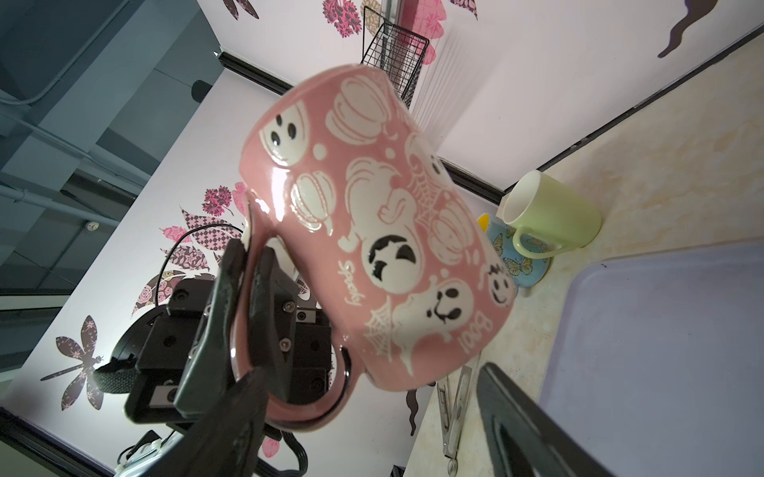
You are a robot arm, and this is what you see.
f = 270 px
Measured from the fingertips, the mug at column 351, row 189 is 6 centimetres away.
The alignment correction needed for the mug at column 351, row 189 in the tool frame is 1 centimetre left and 6 centimetres up.
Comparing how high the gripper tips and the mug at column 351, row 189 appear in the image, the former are lower.
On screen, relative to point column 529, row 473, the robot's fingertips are higher.
